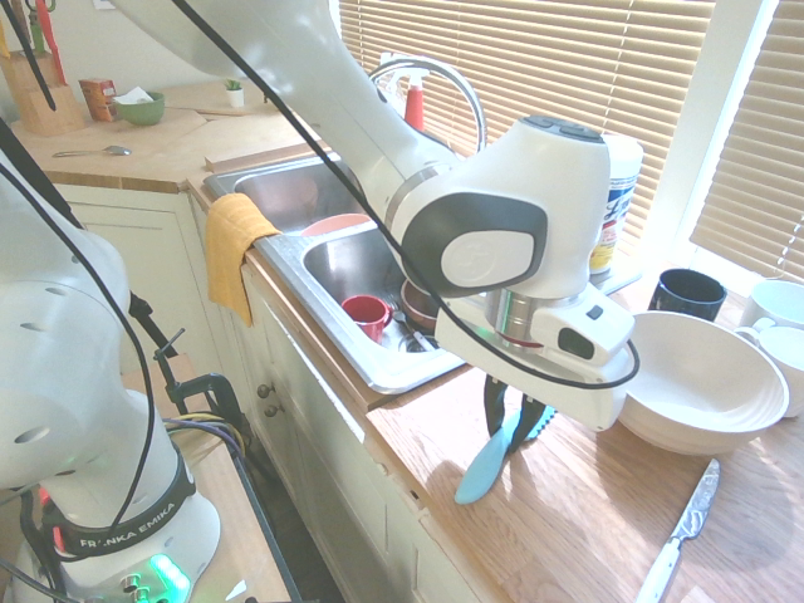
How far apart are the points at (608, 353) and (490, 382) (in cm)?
15.5
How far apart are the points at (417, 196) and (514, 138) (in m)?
0.083
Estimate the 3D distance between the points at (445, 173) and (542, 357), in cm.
19.9
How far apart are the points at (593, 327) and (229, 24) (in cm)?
33.2
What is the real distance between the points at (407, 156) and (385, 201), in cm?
4.6
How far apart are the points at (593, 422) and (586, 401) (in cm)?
2.1
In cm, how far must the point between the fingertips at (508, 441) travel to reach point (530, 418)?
6.6
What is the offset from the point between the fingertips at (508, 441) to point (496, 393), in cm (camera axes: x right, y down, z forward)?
-1.9, -6.0, -3.3
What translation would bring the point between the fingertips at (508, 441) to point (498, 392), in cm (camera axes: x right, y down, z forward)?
-1.8, -6.1, -3.5
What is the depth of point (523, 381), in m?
0.484
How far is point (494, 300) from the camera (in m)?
0.440
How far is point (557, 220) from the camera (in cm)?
37.2
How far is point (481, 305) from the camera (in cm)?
48.7
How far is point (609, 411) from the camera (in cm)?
42.5
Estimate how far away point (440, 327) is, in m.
0.536
